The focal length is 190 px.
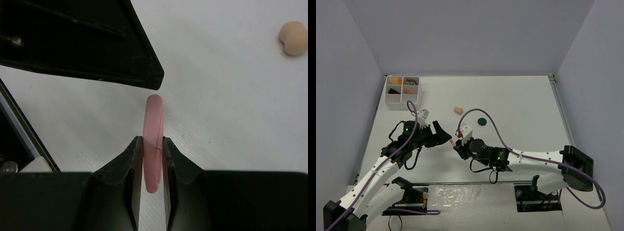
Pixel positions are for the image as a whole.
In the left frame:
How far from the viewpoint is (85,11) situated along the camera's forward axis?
86 millimetres

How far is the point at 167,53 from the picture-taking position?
13.04 inches

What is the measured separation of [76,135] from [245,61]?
0.984 feet

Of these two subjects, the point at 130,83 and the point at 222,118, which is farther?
the point at 222,118

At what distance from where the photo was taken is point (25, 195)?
0.032 m

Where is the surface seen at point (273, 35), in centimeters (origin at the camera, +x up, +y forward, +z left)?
(13.5, 31.9, -20.7)

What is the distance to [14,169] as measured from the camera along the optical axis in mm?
288

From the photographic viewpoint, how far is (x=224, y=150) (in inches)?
10.55

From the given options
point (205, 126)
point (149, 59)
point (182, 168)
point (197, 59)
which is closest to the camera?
point (182, 168)

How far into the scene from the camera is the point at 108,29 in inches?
3.64

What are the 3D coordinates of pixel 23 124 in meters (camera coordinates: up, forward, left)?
(-0.017, 0.318, 0.218)

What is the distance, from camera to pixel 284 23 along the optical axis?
12.77 inches

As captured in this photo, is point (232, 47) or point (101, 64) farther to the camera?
point (232, 47)

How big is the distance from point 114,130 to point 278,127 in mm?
242

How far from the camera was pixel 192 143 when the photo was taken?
0.905 feet

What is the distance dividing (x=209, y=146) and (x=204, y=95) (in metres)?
0.081

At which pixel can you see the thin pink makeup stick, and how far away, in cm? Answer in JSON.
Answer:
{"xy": [154, 113], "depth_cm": 14.4}

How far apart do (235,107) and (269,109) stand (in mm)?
49
